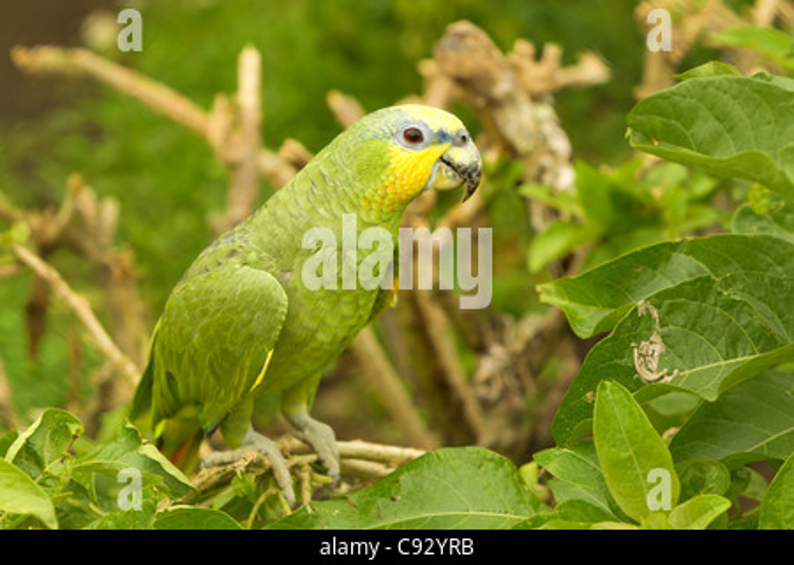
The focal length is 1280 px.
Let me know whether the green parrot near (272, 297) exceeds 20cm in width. no
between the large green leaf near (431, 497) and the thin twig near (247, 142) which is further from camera The thin twig is further.
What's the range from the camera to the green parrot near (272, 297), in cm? Around 81.0cm.
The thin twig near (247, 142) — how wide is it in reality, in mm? 19mm
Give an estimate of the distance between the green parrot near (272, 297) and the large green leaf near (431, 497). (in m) The distance is about 0.198m.
